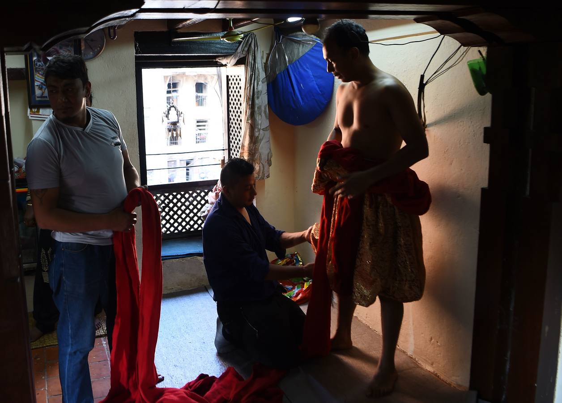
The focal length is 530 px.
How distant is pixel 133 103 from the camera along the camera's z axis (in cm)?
400

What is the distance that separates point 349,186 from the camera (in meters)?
2.59

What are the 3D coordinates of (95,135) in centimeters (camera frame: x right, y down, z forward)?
(-88, -31, 252)

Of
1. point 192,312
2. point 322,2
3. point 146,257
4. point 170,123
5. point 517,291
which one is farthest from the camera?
point 170,123

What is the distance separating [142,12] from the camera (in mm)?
1661

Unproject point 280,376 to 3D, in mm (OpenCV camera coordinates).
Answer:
(-4, 987, 2979)

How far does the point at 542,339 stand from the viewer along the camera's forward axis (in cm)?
218

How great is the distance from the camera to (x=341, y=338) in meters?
3.29

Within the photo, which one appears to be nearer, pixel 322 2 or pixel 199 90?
pixel 322 2

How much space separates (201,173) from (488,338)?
3740 mm

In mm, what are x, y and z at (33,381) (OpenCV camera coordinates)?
(-755, 550, 1611)

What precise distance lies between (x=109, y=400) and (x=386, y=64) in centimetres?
254

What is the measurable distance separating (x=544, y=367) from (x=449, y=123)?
1.29m

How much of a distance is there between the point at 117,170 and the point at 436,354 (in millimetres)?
2058

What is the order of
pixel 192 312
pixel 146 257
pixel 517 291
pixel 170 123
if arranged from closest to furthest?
pixel 517 291, pixel 146 257, pixel 192 312, pixel 170 123

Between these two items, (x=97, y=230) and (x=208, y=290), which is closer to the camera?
(x=97, y=230)

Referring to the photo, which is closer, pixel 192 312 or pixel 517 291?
pixel 517 291

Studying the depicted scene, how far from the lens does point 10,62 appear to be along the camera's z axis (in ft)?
12.2

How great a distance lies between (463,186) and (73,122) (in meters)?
1.98

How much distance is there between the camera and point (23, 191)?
12.4 feet

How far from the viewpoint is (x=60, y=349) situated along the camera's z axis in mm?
2541

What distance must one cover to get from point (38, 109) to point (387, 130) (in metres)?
2.62

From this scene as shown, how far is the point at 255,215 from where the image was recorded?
3.32 m
